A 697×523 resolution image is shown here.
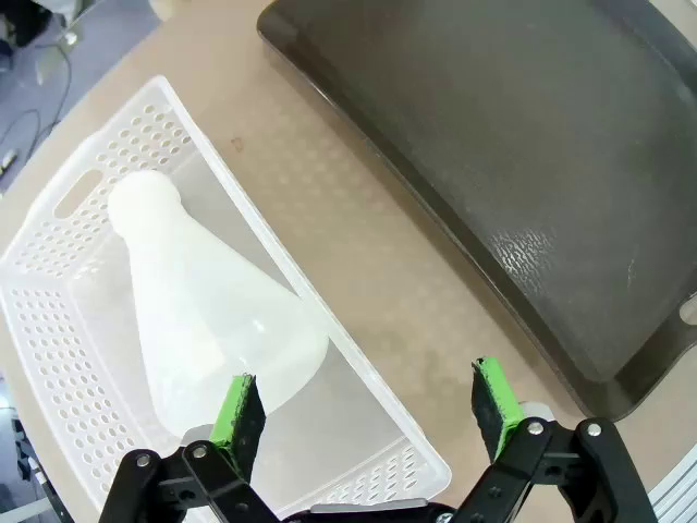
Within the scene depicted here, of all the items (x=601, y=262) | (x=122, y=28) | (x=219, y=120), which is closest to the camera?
(x=601, y=262)

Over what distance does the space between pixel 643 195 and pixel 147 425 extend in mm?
407

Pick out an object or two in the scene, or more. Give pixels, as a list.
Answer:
- basket (98, 184)

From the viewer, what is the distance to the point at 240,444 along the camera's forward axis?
4.28 inches

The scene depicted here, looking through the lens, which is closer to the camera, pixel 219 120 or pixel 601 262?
pixel 601 262

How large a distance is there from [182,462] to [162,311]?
112mm

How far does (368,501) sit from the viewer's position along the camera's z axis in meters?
0.18

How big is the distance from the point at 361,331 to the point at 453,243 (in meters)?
0.08

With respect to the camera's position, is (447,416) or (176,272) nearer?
(176,272)

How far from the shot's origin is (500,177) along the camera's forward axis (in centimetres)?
24.0

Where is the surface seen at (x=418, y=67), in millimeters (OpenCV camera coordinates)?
(51, -145, 258)

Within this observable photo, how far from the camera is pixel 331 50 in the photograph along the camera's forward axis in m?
0.27

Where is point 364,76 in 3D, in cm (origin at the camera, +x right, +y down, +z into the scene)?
(1.2, -13.8, 26.4)

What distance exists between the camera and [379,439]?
0.775 feet

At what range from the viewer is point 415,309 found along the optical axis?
0.24 m

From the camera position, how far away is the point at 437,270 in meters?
0.24

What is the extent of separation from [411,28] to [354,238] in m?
0.17

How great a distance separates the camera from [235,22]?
0.969 ft
